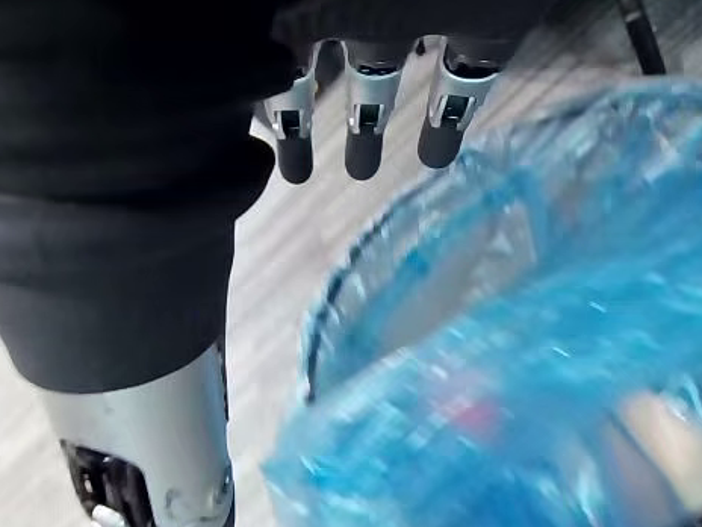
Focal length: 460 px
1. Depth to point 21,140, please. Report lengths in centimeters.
3.8 cm.
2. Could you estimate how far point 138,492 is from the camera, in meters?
0.065 m.
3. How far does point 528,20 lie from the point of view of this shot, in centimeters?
8.6 cm.
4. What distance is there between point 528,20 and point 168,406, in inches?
3.5 in.
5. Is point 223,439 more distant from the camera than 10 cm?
Nope.
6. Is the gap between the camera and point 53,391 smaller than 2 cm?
Nope.
